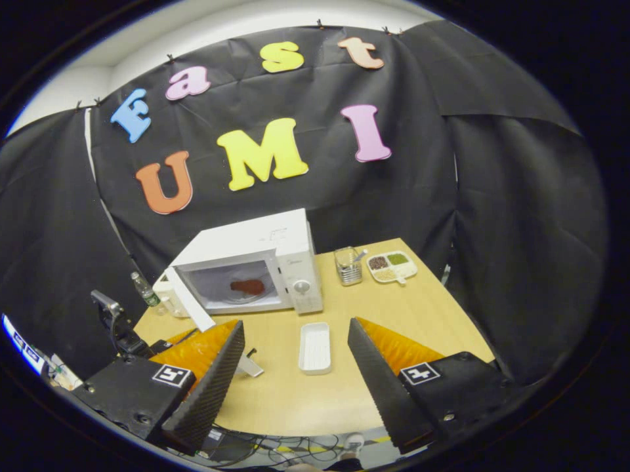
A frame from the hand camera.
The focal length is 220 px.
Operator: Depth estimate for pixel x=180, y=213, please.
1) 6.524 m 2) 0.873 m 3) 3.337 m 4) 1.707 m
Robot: 2) 0.873 m
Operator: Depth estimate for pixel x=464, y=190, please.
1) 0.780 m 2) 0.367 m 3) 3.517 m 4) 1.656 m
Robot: 1) 0.780 m
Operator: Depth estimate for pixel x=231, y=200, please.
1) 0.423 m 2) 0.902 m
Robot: 2) 0.902 m
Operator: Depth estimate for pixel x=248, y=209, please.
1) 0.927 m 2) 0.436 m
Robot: 1) 0.927 m
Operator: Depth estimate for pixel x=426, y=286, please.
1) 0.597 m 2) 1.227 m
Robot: 1) 0.597 m
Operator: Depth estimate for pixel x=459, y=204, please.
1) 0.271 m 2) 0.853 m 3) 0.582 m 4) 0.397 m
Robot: 2) 0.853 m
